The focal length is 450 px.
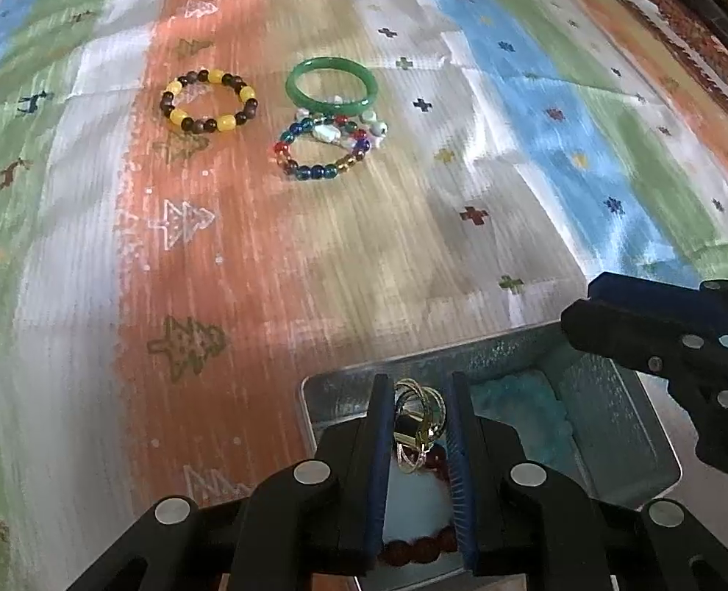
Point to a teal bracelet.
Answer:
[521, 412]

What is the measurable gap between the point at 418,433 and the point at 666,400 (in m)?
0.217

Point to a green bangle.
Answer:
(332, 85)

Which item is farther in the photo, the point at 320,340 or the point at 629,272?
the point at 629,272

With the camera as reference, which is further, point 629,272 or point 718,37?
point 718,37

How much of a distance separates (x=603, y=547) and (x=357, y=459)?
0.157 ft

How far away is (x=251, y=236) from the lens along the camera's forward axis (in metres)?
0.262

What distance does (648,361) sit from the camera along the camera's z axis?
11.4 cm

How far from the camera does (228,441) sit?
0.202 m

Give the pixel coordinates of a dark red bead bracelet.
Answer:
(418, 545)

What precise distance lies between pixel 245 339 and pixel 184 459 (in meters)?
0.070

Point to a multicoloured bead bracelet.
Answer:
[326,155]

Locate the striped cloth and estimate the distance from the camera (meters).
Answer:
[131, 251], 0.241 meters

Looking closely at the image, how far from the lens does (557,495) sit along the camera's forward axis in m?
0.067

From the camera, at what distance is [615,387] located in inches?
7.14

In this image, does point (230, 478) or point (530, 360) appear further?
point (530, 360)

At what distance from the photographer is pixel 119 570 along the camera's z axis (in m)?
0.053

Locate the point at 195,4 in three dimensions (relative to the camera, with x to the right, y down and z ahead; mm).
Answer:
(-186, -299, 379)

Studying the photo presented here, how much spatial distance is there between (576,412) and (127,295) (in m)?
0.250

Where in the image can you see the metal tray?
(624,412)

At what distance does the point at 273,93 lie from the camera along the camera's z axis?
328 mm

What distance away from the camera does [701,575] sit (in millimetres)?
44

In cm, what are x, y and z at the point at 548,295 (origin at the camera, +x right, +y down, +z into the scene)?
(11.7, 0.0, 26.9)
